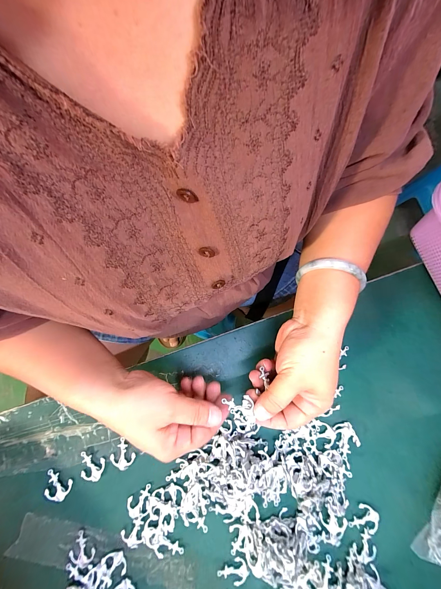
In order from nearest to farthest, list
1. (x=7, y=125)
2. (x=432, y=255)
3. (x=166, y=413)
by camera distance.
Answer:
(x=7, y=125) → (x=166, y=413) → (x=432, y=255)

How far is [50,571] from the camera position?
0.244m

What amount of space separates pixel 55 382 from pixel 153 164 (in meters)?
0.206

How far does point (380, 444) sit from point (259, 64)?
1.247 ft

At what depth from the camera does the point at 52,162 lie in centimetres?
11.9

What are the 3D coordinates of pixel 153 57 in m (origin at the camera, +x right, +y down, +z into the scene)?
(-0.032, -0.114, 0.109)

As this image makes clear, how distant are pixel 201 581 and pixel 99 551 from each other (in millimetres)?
115

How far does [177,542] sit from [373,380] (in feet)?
0.964

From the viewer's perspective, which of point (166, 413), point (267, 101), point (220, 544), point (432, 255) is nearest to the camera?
point (267, 101)

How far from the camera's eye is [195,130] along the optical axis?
5.03 inches

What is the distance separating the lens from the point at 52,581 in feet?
0.794

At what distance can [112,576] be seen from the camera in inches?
9.54

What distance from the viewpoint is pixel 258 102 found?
126 mm

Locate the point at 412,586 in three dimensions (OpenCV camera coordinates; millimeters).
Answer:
(211, 320, 250)

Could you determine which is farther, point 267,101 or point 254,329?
point 254,329

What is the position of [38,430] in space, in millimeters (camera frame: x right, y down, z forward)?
(-214, 160, 268)

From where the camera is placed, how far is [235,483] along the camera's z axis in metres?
0.243

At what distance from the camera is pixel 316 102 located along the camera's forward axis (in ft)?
0.442

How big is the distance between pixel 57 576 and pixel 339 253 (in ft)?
1.489

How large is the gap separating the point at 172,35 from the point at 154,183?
2.59 inches

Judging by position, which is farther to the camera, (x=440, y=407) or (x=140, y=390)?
(x=440, y=407)

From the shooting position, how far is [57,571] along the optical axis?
243 millimetres

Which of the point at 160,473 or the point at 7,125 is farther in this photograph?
the point at 160,473
